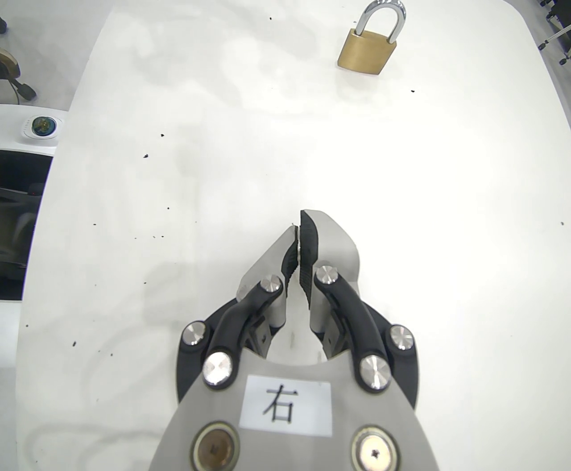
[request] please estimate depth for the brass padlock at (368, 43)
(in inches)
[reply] That's 7.3 in.
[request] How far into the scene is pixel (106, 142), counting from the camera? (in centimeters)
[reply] Roughly 15.3 cm.
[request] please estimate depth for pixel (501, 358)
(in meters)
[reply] Its depth is about 0.165 m.
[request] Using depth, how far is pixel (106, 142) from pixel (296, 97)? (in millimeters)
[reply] It comes to 160 mm.
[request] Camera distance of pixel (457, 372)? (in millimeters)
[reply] I'd say 155 mm.
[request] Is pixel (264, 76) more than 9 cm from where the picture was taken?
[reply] Yes
